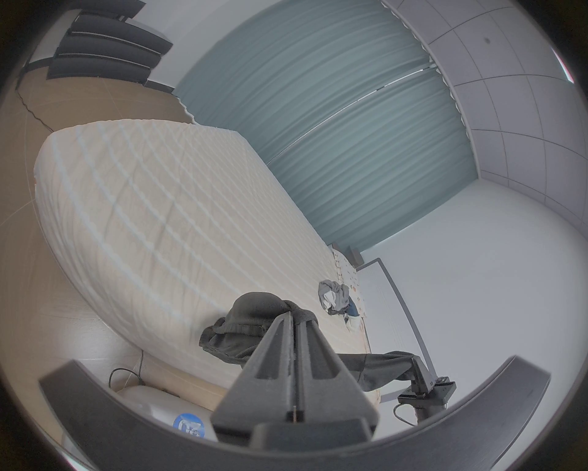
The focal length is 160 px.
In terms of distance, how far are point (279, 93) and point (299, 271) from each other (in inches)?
70.42

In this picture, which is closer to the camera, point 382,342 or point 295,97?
point 382,342

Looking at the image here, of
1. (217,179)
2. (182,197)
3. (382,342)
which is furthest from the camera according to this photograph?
(382,342)

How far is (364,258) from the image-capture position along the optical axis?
79.93 inches

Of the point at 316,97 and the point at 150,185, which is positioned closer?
the point at 150,185

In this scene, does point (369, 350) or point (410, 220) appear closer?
point (369, 350)

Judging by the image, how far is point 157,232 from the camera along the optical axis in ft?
1.007

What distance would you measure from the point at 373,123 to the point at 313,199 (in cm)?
112.6

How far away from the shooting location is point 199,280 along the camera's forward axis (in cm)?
35.0

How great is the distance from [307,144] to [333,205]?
2.542ft

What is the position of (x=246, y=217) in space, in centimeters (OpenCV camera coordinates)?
(-20.6, -7.7, 68.4)

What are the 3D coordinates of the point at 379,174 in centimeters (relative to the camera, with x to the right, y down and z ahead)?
(101.3, -71.5, 165.8)

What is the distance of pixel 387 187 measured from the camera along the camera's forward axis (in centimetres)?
172.0

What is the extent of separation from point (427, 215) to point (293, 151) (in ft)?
6.459

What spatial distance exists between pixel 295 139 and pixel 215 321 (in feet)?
5.820

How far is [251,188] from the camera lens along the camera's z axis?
881mm

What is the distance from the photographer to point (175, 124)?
0.506 m

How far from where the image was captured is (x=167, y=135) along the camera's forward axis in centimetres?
44.7

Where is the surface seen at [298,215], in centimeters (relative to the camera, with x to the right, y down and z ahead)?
(4.4, -18.2, 145.1)

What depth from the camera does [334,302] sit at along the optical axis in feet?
2.792

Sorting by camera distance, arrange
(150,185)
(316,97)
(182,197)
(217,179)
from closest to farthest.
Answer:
(150,185), (182,197), (217,179), (316,97)

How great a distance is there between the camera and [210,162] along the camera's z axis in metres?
0.646

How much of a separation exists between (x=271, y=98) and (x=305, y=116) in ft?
1.395
